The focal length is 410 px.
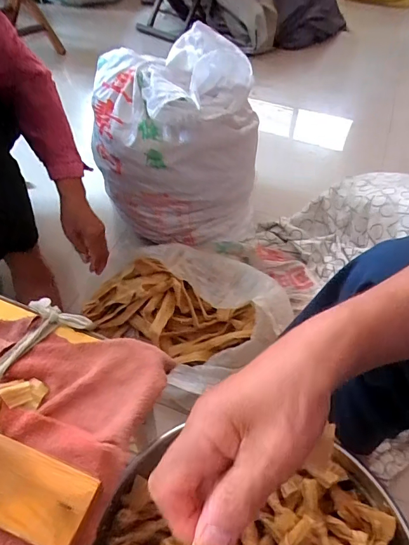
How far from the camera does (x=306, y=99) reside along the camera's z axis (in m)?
2.360

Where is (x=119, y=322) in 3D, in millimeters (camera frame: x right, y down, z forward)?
(-174, 103, 836)

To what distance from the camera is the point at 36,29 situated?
1719mm

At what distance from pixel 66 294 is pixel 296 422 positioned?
1006mm

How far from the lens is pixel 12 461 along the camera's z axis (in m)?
0.277

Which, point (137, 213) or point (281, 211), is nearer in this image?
point (137, 213)

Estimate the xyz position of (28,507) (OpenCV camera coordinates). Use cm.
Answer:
(-11.1, 14.8, 25.9)

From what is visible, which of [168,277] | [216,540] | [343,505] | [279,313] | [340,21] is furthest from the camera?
[340,21]

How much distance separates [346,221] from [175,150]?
15.86 inches

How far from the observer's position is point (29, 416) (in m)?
0.305

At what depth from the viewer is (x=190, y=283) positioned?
31.55 inches

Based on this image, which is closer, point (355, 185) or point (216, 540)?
point (216, 540)

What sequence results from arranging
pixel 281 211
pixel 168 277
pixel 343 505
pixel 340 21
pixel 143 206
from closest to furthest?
pixel 343 505
pixel 168 277
pixel 143 206
pixel 281 211
pixel 340 21

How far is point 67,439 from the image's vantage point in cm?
30.0

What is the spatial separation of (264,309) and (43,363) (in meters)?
0.435

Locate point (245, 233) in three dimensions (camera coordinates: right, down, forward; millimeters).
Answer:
(100, -95, 1000)

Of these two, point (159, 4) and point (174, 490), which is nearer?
point (174, 490)

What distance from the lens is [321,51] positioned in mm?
2012

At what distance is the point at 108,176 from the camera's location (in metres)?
0.898

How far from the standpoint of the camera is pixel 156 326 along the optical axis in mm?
792

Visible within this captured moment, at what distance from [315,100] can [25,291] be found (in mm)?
2166

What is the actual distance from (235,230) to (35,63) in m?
0.528

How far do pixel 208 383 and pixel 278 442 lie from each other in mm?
496
